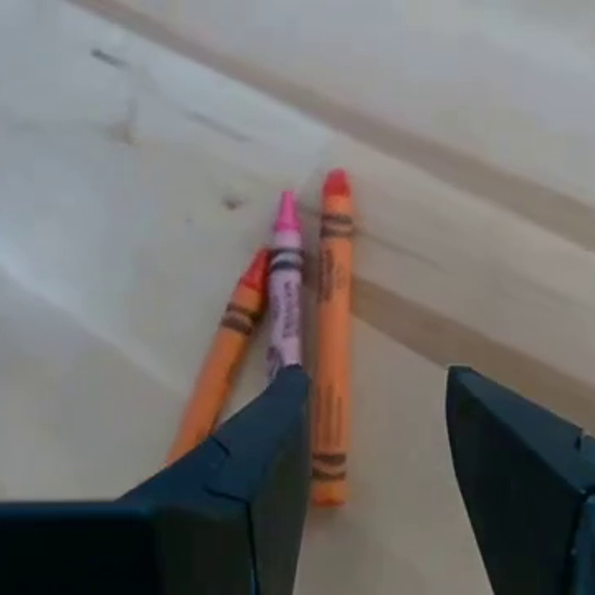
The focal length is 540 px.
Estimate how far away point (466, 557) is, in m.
0.126
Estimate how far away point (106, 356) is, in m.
0.156
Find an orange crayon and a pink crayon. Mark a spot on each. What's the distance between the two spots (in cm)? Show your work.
Orange crayon: at (331, 423), depth ≈ 13.4 cm
Pink crayon: at (286, 245), depth ≈ 14.6 cm
Offset across the image ≈ 4.7 cm
Depth offset = 14.6 - 13.4 = 1.2 cm
Straight-line distance = √(offset across the image² + depth offset²) = √(4.7² + 1.2²) = 4.9 cm
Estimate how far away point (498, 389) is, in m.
0.093
